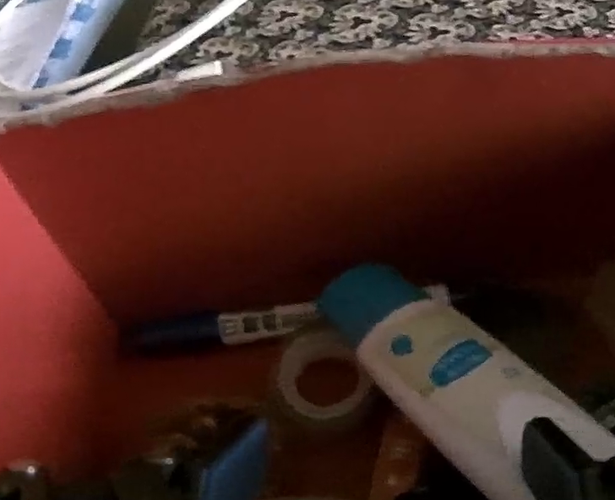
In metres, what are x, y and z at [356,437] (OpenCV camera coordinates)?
(0.017, 0.069, 0.225)

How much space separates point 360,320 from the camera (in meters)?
0.215

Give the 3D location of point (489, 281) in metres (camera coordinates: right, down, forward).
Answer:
(0.074, 0.013, 0.250)

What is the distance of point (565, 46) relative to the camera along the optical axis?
158 mm

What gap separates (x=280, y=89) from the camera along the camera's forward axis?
168 millimetres

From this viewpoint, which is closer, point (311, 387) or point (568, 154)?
point (568, 154)

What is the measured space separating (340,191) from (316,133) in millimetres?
28

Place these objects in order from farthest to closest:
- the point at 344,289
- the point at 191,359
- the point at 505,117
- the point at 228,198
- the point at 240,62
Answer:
the point at 240,62 → the point at 191,359 → the point at 344,289 → the point at 228,198 → the point at 505,117

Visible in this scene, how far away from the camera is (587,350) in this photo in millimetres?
226

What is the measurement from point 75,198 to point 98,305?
0.206 ft

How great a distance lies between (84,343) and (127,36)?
301 millimetres

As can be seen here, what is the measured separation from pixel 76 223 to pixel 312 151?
86 millimetres

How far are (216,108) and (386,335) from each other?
3.55 inches

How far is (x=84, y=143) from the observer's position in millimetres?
178

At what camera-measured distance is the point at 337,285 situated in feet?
0.754

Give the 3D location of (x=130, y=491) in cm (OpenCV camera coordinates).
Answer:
(-2.9, 3.8, 9.2)

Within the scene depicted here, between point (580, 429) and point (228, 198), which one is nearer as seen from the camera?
point (580, 429)

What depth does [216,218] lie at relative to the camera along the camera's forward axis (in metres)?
0.211

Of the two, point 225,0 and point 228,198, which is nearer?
point 228,198

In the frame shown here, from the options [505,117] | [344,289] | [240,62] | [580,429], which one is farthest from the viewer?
[240,62]

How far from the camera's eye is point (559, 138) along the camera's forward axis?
7.31 inches

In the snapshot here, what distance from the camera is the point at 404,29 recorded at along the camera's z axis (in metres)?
0.373

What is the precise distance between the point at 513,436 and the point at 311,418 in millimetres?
84
